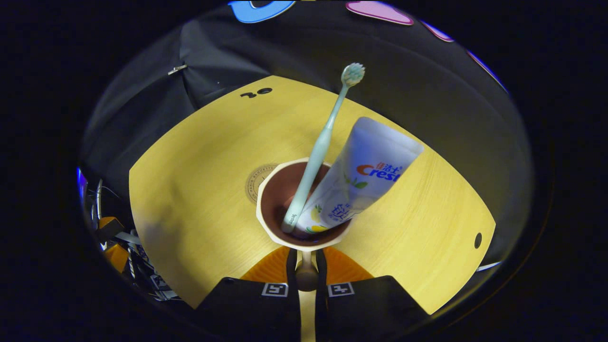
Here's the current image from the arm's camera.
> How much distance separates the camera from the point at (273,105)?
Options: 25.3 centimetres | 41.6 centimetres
41.6 centimetres
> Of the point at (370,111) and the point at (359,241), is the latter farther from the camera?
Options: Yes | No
No
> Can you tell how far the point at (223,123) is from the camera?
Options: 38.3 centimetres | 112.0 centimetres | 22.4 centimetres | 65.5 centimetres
38.3 centimetres
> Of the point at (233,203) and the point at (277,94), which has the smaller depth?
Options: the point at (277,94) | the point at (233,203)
the point at (233,203)
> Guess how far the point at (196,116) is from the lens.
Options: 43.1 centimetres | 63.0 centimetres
43.1 centimetres
